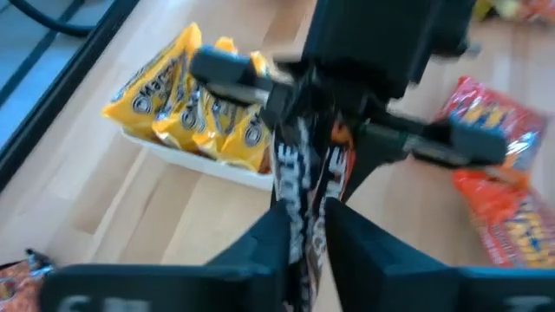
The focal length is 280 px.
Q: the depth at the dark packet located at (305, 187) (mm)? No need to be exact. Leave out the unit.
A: 107
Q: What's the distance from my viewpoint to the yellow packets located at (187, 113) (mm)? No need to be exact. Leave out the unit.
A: 289
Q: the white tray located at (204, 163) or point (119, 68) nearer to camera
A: white tray located at (204, 163)
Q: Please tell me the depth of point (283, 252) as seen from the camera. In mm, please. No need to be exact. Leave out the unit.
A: 69
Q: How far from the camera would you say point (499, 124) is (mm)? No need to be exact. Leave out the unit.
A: 335
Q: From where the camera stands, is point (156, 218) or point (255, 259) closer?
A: point (255, 259)
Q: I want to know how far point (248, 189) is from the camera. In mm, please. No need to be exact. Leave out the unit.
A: 358
